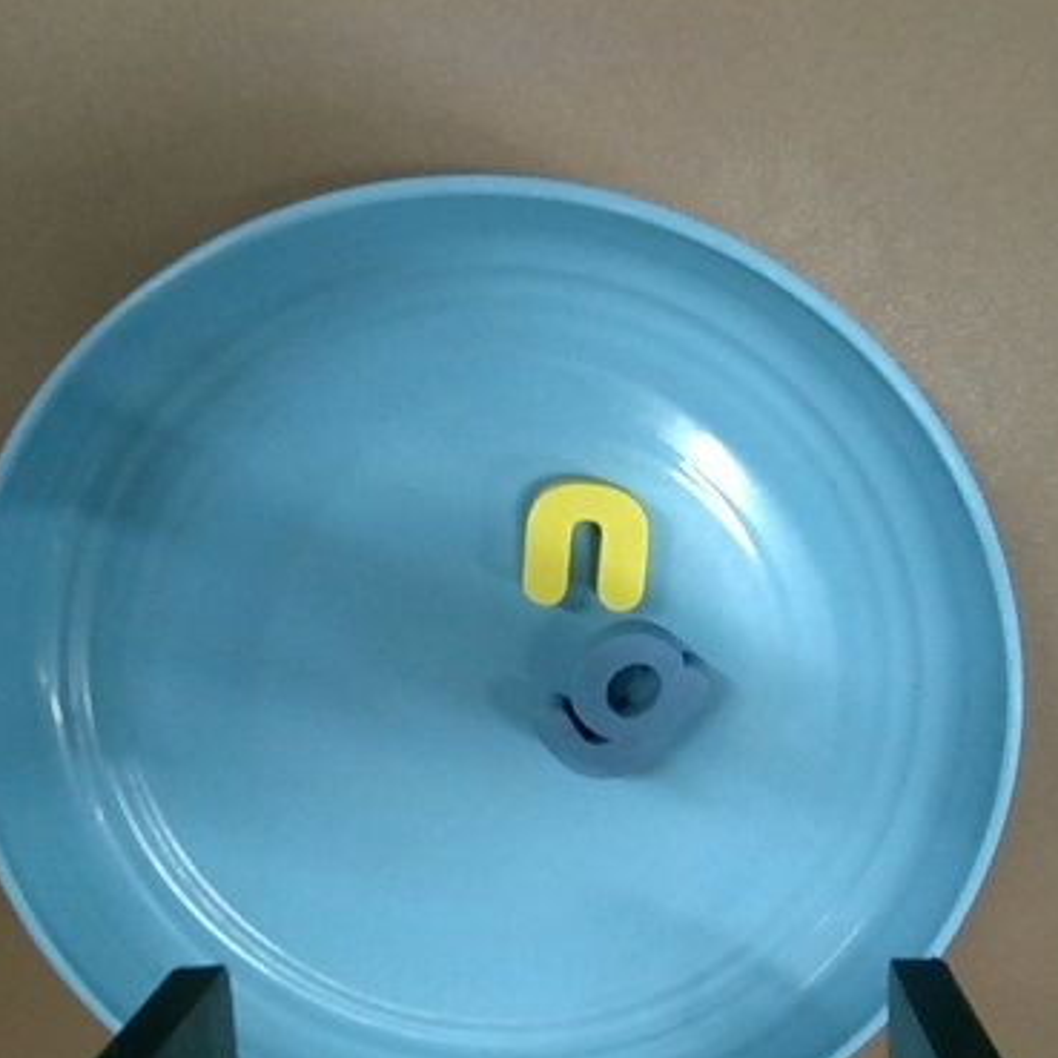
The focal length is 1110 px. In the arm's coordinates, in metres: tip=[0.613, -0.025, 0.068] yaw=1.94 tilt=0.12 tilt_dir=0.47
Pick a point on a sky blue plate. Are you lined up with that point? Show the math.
Sky blue plate: at (259, 666)
Spot straight below the gripper: (577, 789)
Offset right in the picture ≈ -0.062 m
Offset up in the picture ≈ 0.028 m
Picture right, in the arm's axes = (cos(yaw), sin(yaw)) = (cos(1.94), sin(1.94)) = (-0.361, 0.933)
Picture up, in the arm's axes = (-sin(yaw), cos(yaw)) = (-0.933, -0.361)
Move = offset right × picture right + offset up × picture up = -0.062 × (-0.361, 0.933) + 0.028 × (-0.933, -0.361) = (-0.004, -0.068) m
Goal = tip + move = (0.613, -0.025) + (-0.004, -0.068) = (0.609, -0.093) m
Distance to move = √((-0.004)² + (-0.068)²) = 0.068 m
Lined up (within 0.02 m)? 0.068 ≥ 0.02, so no
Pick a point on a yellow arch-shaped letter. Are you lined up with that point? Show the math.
Yellow arch-shaped letter: at (563, 508)
Spot straight below the gripper: (577, 789)
Offset right in the picture ≈ -0.002 m
Offset up in the picture ≈ 0.060 m
Picture right, in the arm's axes = (cos(yaw), sin(yaw)) = (cos(1.94), sin(1.94)) = (-0.361, 0.933)
Picture up, in the arm's axes = (-sin(yaw), cos(yaw)) = (-0.933, -0.361)
Move = offset right × picture right + offset up × picture up = -0.002 × (-0.361, 0.933) + 0.060 × (-0.933, -0.361) = (-0.055, -0.024) m
Goal = tip + move = (0.613, -0.025) + (-0.055, -0.024) = (0.558, -0.049) m
Distance to move = √((-0.055)² + (-0.024)²) = 0.060 m
Lined up (within 0.02 m)? 0.060 ≥ 0.02, so no
